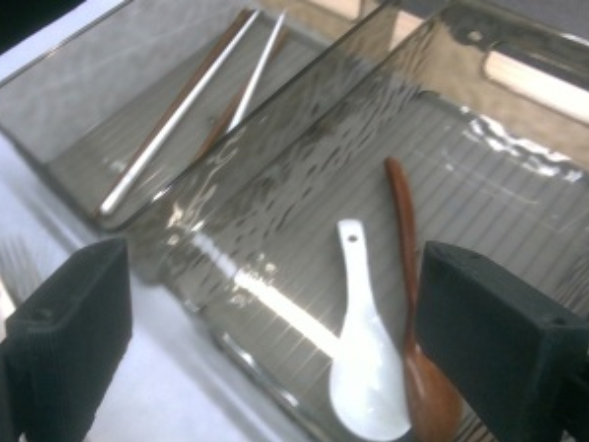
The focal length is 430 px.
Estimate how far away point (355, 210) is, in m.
0.29
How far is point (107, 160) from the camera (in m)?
0.34
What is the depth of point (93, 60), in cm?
32.0
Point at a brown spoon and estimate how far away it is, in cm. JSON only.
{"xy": [432, 397], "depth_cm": 20.7}
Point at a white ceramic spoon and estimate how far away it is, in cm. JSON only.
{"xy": [365, 371], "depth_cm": 22.4}
